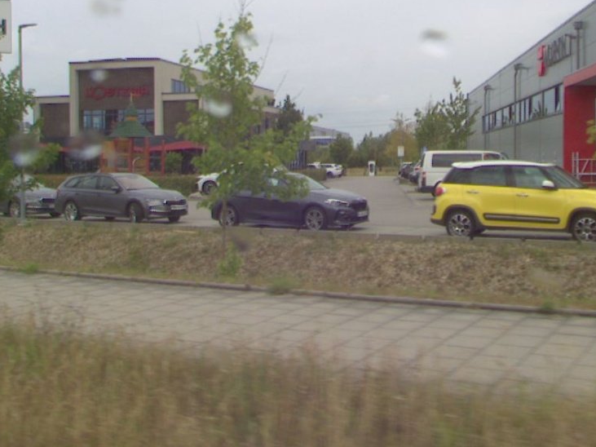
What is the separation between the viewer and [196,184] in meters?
43.6

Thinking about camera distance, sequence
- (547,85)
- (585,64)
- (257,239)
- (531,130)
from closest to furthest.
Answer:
(257,239), (585,64), (547,85), (531,130)

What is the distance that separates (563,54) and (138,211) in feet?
58.8

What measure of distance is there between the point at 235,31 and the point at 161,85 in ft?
158

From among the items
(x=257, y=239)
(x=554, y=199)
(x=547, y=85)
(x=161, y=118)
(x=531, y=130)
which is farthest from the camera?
(x=161, y=118)

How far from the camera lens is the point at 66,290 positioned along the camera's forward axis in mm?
9424

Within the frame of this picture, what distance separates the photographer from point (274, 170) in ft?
48.8

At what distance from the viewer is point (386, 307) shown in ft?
25.5

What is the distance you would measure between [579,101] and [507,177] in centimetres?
1348

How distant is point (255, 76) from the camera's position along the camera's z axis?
15509 mm

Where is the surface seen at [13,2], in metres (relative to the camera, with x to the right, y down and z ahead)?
(-19.66, -14.68, 54.48)

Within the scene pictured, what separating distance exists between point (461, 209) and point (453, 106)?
955 inches

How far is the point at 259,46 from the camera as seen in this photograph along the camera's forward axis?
14.9 meters

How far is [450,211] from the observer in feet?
57.8

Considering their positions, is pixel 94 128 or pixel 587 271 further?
pixel 94 128

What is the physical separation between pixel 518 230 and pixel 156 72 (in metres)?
48.7

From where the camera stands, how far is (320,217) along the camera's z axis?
19.6m

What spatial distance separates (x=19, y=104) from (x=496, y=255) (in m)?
11.4

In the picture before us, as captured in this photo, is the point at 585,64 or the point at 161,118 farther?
the point at 161,118

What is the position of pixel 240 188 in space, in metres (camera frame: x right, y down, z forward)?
(-1.05, -0.63, 14.50)

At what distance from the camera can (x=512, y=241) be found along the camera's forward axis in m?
16.5

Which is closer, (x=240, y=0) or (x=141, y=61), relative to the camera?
(x=240, y=0)

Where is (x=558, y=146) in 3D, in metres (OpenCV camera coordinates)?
(10.80, -3.11, 33.07)
